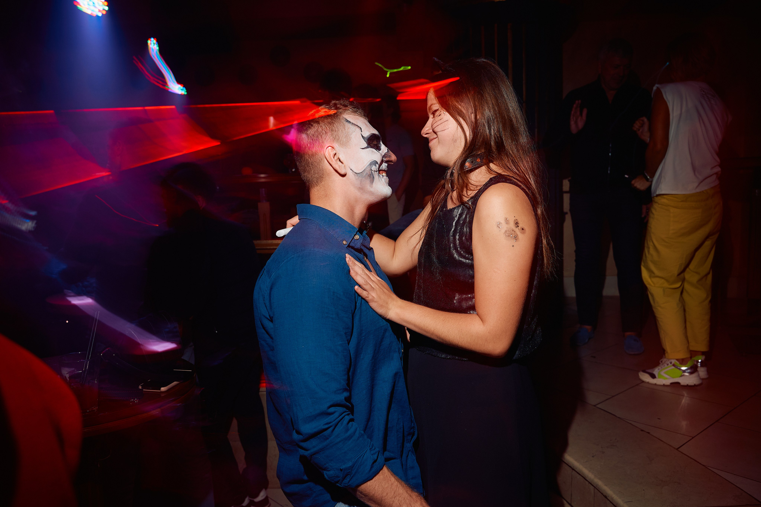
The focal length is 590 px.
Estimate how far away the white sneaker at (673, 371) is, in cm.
289.6
